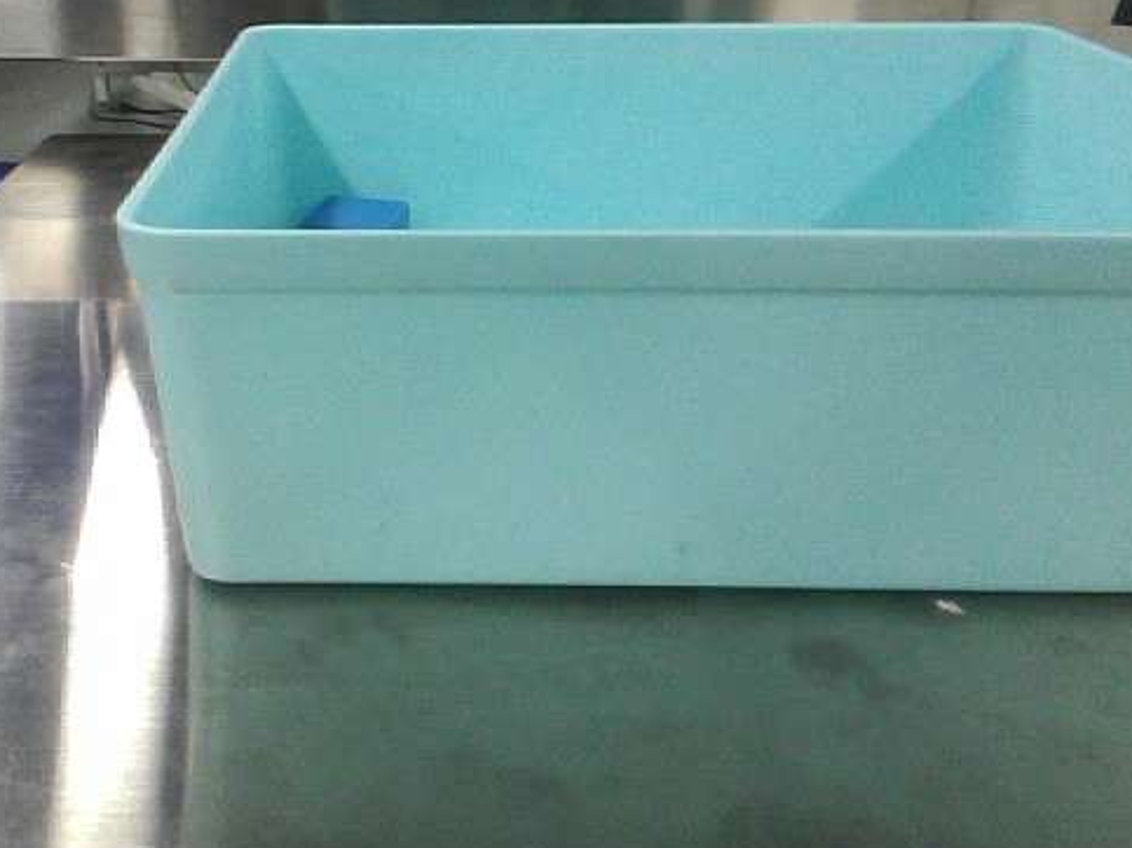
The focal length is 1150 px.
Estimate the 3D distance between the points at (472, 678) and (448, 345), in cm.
9.6
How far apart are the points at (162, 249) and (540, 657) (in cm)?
14.4
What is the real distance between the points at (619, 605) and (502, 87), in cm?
24.3
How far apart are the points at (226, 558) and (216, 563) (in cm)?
0.3
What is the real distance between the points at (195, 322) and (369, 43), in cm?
24.1
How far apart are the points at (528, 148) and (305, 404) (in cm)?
23.9
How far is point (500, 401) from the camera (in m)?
0.270
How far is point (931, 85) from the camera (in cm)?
46.8
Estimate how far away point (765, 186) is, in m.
0.481
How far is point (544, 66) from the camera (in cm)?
46.8
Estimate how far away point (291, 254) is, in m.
0.250
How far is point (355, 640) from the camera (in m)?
0.299
